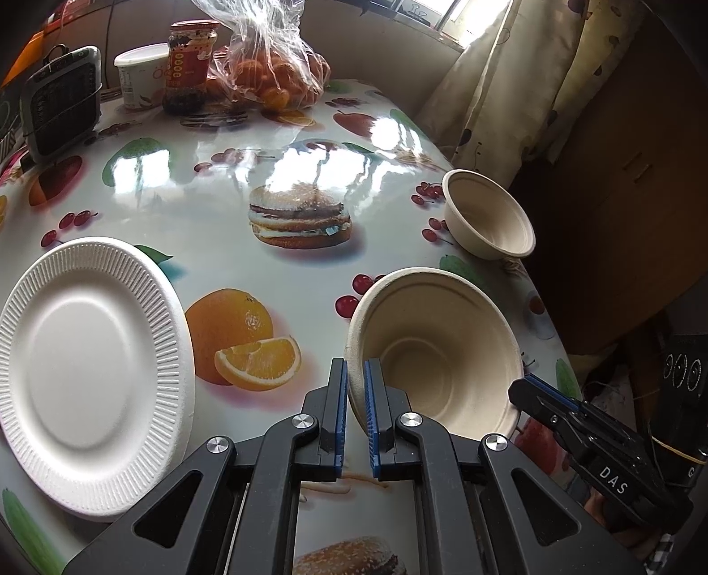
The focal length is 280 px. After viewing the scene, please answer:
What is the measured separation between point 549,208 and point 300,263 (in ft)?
3.089

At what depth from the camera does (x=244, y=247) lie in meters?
0.198

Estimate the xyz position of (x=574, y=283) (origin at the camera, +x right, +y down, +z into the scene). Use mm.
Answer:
(750, -20, 714)

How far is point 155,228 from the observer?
175 millimetres

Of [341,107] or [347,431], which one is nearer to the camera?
[347,431]

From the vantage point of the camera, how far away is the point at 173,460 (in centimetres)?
9.5

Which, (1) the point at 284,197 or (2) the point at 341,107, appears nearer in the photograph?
(1) the point at 284,197

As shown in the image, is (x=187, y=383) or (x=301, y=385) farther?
(x=301, y=385)

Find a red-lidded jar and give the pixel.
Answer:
(190, 62)

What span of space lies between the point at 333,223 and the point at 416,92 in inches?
24.82

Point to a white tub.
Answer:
(139, 77)

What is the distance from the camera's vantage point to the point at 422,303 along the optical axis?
0.619ft

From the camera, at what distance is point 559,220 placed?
0.733m

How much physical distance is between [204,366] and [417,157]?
1.244 feet

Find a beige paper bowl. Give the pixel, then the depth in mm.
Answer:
(437, 350), 202 mm

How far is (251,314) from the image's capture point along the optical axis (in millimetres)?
175

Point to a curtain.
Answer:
(524, 80)

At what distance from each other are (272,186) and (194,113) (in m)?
0.194

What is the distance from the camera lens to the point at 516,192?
0.841 metres

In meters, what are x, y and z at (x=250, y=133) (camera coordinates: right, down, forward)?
(-0.124, -0.187, 0.278)

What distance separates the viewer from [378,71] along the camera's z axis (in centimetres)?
52.9

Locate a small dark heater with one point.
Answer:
(62,104)
